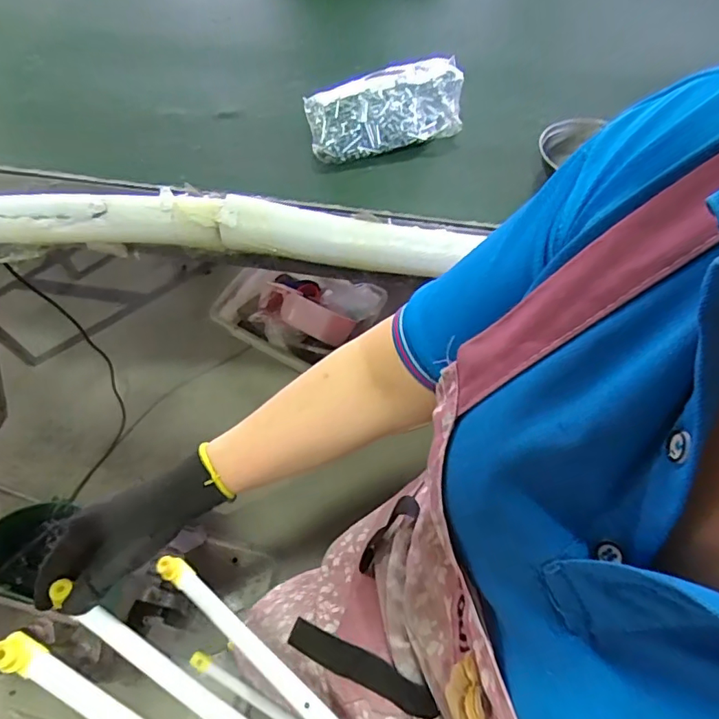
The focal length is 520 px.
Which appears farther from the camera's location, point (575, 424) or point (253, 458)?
point (253, 458)

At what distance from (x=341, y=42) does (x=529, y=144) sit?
1.631 ft

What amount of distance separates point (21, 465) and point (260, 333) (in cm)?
82.0

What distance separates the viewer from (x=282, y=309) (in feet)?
5.51

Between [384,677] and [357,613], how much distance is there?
117 mm

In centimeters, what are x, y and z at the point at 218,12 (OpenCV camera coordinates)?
(-33.5, -82.5, 123.6)

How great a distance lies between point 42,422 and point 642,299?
1.79m

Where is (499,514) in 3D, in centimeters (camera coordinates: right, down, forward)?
(5.8, 6.5, 21.8)

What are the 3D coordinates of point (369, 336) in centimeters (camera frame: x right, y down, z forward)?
(0.8, -1.8, 40.2)

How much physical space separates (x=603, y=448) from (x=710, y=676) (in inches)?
3.06

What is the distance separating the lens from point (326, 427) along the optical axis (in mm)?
395

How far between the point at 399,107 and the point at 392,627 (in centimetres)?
79.2

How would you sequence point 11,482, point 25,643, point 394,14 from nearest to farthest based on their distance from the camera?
point 25,643, point 394,14, point 11,482

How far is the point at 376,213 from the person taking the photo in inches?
32.05

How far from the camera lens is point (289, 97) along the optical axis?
3.419 ft

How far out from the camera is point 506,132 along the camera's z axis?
0.94 m

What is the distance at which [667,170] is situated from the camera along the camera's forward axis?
0.22m

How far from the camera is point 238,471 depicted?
1.331 feet

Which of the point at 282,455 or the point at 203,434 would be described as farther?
the point at 203,434

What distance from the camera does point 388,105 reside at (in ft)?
2.89

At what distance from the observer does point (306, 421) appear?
1.291ft

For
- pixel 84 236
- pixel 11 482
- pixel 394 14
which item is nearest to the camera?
pixel 84 236

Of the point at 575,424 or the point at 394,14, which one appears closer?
the point at 575,424
